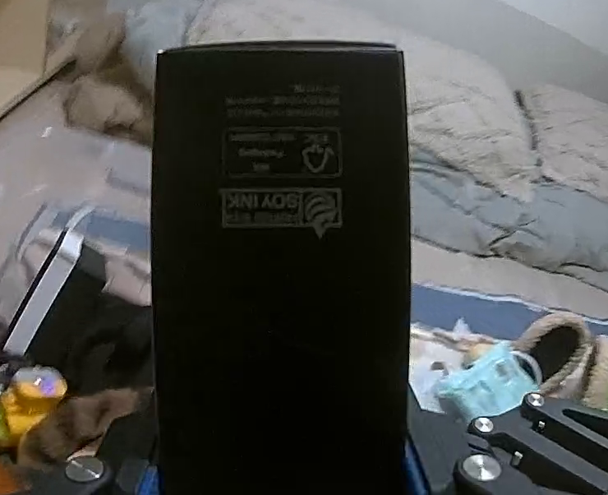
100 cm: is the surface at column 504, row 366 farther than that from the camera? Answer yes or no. no
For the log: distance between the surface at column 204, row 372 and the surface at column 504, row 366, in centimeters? It's about 52.5 cm.
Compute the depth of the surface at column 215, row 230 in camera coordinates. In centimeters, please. The camera is 8.3 cm from the surface at column 215, row 230.
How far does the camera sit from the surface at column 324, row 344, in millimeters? 85 mm or so.
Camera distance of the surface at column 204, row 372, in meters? It's 0.085 m away.
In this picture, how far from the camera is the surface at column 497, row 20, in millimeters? It's roughly 1124 mm from the lens.
